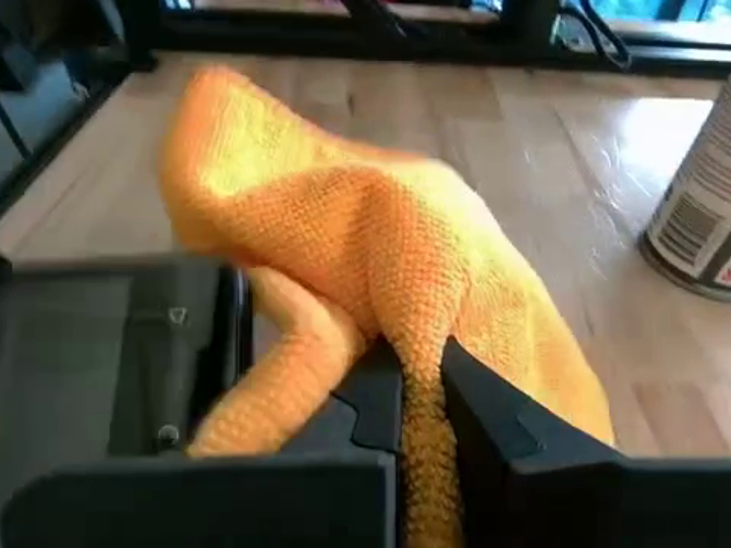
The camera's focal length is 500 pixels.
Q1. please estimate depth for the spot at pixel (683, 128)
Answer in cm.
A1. I'd estimate 39.4 cm.

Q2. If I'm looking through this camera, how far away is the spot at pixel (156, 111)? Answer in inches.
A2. It's about 15.4 in away.

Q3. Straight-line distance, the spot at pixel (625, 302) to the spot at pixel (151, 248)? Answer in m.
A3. 0.254 m

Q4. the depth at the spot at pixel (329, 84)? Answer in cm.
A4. It's roughly 43.9 cm from the lens.

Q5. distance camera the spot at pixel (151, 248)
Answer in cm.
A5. Somewhere near 27.1 cm.

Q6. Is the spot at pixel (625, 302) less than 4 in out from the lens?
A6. no

